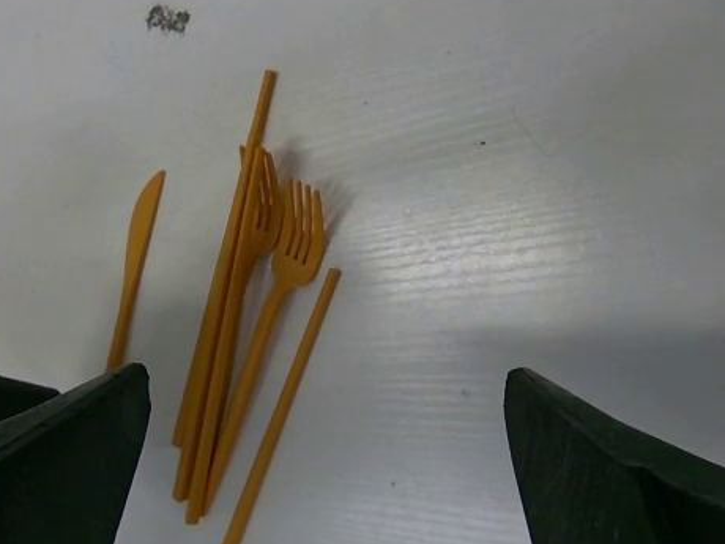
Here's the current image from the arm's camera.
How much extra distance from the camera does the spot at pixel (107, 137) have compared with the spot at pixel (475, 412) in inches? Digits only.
3.6

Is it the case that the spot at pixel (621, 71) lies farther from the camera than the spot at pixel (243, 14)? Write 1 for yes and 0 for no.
0

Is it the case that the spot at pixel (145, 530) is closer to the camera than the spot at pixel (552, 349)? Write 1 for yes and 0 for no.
0

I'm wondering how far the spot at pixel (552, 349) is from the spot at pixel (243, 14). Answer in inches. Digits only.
7.8

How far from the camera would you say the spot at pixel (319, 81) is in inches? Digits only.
10.5

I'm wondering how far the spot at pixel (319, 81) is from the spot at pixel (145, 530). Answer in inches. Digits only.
9.8

